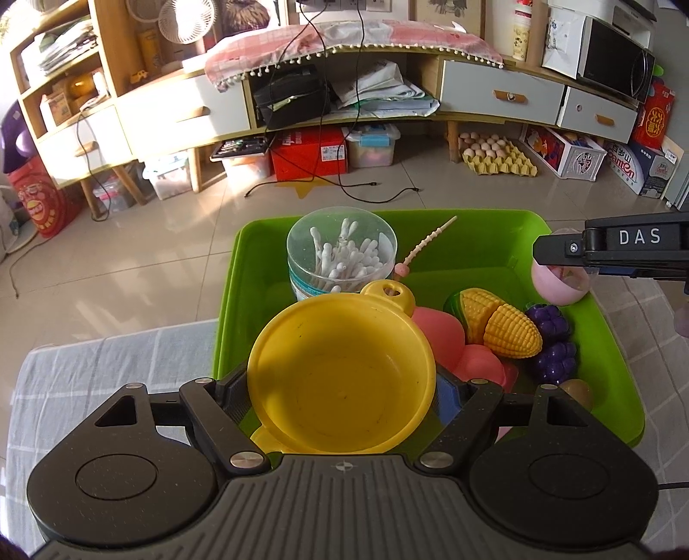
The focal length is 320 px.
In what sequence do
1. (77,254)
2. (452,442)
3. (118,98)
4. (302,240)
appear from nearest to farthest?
(452,442) → (302,240) → (118,98) → (77,254)

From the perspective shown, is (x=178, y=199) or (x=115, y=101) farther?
(x=178, y=199)

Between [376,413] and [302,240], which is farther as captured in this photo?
[302,240]

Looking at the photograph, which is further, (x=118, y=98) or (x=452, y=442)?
(x=118, y=98)

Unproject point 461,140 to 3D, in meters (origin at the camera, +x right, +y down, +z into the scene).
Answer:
(0.439, -0.561, 1.048)

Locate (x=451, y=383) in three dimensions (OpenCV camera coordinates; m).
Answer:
(0.040, 0.034, 0.112)

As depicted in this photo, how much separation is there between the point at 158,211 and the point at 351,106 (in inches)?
27.80

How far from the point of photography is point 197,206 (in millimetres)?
933

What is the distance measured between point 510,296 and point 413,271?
0.093m

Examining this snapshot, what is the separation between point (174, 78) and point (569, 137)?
1373 millimetres

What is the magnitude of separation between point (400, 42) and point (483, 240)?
0.759m

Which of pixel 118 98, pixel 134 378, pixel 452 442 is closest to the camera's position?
pixel 452 442

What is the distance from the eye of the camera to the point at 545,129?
3.303 ft

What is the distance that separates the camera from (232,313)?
18.6cm

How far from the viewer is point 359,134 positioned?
911 millimetres

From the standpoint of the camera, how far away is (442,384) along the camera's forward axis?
11.8 cm

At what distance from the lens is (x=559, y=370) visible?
0.184 m

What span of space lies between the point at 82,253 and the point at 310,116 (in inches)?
34.92

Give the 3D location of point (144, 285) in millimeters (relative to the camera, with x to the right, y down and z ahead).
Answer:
(-531, -15, 744)

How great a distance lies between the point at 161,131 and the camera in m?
0.751

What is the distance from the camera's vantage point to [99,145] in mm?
713

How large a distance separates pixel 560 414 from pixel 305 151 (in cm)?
96.2

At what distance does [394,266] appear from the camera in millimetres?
191
